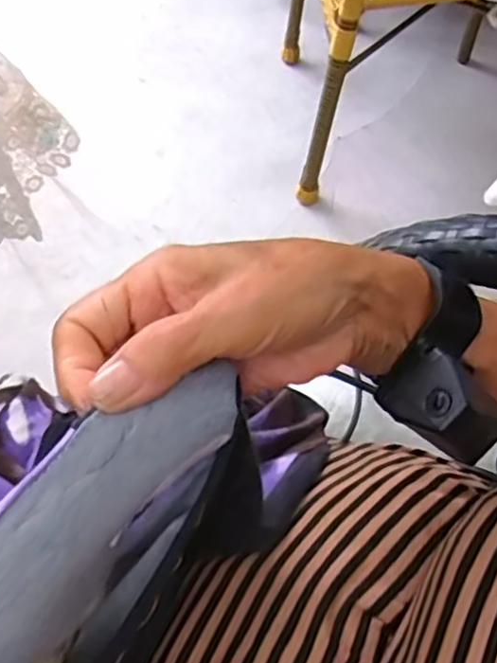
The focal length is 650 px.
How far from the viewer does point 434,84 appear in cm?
148.5

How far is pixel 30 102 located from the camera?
53.8 centimetres

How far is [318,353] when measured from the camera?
0.273 m

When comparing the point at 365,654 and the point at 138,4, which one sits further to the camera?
the point at 138,4

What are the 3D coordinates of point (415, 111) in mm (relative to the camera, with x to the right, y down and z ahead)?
(393, -520, 1467)

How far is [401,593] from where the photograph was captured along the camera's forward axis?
30.7 cm

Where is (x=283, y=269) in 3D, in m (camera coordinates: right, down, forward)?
(0.014, -0.024, 0.246)

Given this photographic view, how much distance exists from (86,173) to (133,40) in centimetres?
51.3

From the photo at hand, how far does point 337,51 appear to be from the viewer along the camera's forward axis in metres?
0.995

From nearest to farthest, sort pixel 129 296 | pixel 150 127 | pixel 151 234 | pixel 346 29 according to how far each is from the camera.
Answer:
pixel 129 296, pixel 346 29, pixel 151 234, pixel 150 127

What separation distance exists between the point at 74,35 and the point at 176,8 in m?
0.272

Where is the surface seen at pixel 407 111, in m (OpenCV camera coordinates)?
(0.374, -0.519, 1.464)

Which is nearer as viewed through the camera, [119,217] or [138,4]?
[119,217]

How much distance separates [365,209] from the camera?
1.265 meters

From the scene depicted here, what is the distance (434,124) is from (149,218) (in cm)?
69.6

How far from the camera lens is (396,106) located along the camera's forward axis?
4.796ft

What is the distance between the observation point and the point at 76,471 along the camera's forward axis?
220mm

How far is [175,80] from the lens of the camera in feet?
4.912

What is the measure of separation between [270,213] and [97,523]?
3.753 feet

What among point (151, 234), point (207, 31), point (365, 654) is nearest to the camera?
point (365, 654)

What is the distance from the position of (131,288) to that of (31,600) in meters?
0.109

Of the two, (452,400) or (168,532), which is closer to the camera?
(452,400)

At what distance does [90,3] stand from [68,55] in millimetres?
274
